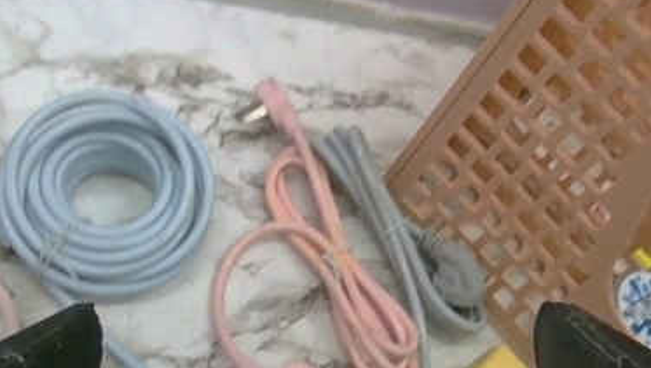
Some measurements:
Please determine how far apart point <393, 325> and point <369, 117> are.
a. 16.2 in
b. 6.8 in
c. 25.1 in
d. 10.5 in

b

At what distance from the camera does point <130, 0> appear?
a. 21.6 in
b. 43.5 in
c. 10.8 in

a

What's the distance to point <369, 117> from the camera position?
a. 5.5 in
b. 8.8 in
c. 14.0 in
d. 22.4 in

d

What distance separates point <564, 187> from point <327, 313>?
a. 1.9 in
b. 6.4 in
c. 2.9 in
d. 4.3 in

b

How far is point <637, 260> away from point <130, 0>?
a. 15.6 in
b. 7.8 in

a

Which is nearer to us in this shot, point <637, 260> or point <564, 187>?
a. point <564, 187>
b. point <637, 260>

a

